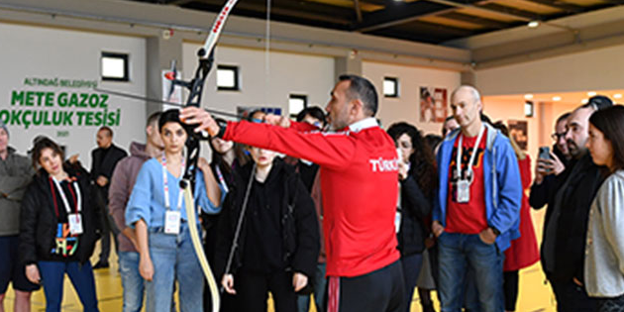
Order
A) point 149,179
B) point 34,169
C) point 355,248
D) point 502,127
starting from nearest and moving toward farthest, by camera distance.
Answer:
point 355,248
point 149,179
point 34,169
point 502,127

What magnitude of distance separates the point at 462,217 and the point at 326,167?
1.54 metres

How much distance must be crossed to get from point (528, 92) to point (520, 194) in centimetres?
1656

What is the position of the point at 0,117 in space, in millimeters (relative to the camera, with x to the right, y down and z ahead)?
(-5036, -619, 12648)

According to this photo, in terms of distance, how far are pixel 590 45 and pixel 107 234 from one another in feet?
45.2

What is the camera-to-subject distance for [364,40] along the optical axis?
18124 mm

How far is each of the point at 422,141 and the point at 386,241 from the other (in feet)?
6.19

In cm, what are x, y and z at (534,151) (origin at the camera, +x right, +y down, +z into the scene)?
(688, -15, 2319)

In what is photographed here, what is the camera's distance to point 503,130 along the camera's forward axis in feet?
21.3

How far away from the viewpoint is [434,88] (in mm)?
20382

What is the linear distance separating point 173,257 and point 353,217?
1.62 metres

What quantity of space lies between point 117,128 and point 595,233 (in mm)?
12635

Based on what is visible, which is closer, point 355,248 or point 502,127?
point 355,248

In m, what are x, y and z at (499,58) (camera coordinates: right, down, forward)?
(5.09, -2.62, 20.46)

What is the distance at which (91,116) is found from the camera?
45.2 feet

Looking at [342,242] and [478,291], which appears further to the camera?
[478,291]

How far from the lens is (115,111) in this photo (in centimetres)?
1429

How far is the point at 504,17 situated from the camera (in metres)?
17.8

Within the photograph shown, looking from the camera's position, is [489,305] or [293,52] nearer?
[489,305]

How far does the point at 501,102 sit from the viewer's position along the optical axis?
2142 cm

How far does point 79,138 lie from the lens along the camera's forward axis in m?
13.6

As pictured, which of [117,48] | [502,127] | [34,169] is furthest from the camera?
[117,48]

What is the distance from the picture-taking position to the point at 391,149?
2846mm
